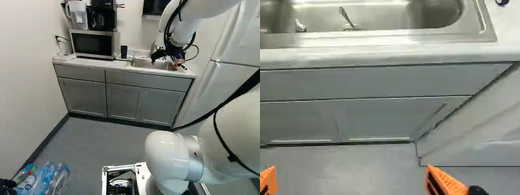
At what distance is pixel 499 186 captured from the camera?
1200 millimetres

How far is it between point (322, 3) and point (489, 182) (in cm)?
129.8

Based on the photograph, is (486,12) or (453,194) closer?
(453,194)

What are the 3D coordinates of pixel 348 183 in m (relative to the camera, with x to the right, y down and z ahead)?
(-0.233, 0.501, 1.026)

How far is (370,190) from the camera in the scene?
1.033 metres

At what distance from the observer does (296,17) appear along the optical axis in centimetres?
73.5

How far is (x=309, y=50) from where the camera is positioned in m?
0.396

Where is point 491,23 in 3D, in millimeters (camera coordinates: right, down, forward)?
(212, -156, 491)

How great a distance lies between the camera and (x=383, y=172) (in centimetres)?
109.6

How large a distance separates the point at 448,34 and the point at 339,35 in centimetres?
23.5

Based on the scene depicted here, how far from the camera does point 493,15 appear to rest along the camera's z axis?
0.503 meters

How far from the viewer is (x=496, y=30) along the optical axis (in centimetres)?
48.5

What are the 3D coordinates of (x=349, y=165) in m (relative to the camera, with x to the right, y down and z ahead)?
(-0.237, 0.406, 1.073)

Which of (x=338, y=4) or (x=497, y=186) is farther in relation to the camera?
(x=497, y=186)

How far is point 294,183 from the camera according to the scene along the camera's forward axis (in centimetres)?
96.0

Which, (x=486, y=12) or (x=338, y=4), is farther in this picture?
(x=338, y=4)

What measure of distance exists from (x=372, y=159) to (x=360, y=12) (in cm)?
78.0

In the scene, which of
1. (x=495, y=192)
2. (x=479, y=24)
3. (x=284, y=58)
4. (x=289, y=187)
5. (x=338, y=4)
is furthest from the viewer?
(x=495, y=192)

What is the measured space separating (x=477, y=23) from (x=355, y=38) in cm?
26.6

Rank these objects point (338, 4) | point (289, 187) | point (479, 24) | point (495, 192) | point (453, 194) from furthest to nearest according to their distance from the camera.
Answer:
point (495, 192)
point (289, 187)
point (338, 4)
point (479, 24)
point (453, 194)

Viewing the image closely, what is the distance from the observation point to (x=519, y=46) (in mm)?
474

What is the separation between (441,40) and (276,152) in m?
1.073

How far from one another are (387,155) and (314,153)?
45.4 cm
